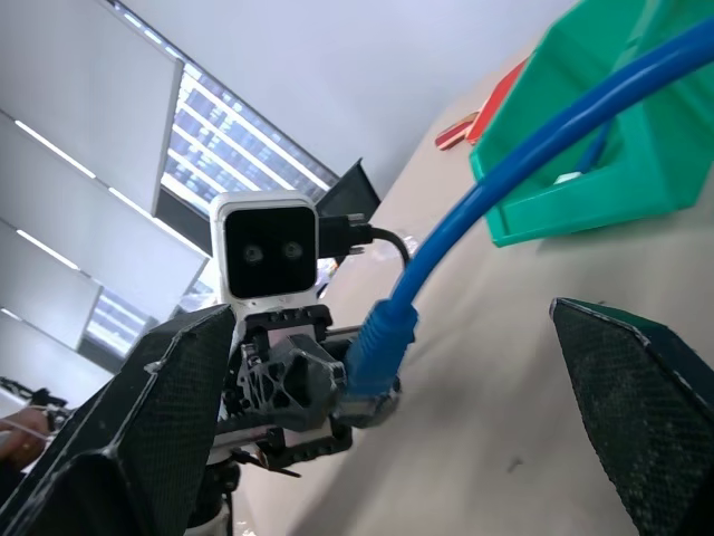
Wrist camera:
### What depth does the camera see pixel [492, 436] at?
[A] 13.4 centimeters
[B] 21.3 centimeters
[B] 21.3 centimeters

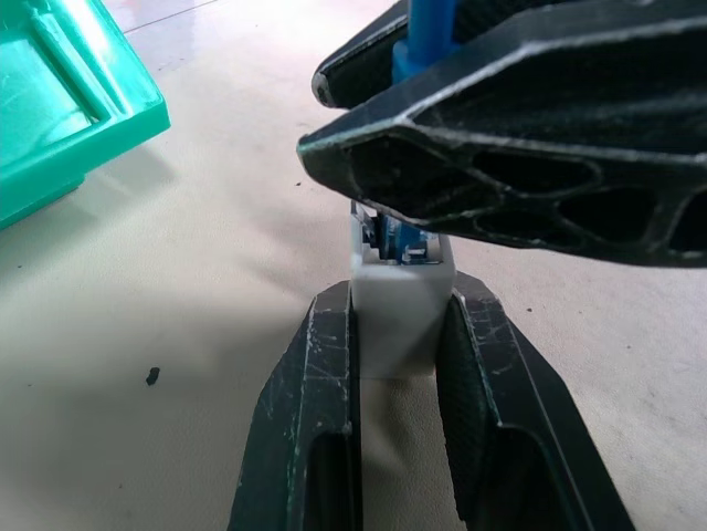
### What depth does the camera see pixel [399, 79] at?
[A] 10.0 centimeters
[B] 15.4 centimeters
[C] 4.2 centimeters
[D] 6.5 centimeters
[D] 6.5 centimeters

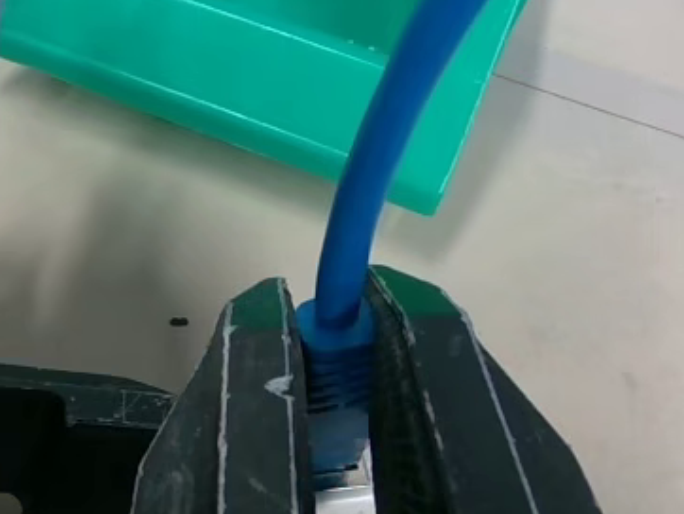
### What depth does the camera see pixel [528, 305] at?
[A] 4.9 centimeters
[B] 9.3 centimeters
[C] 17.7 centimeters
[C] 17.7 centimeters

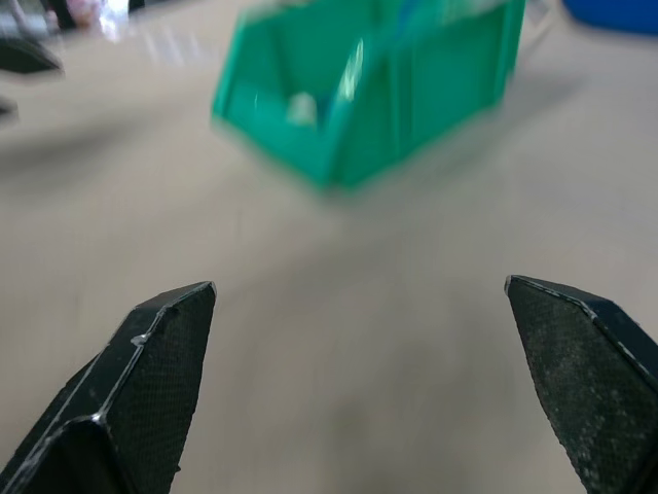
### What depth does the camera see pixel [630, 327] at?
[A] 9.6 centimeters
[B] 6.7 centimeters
[B] 6.7 centimeters

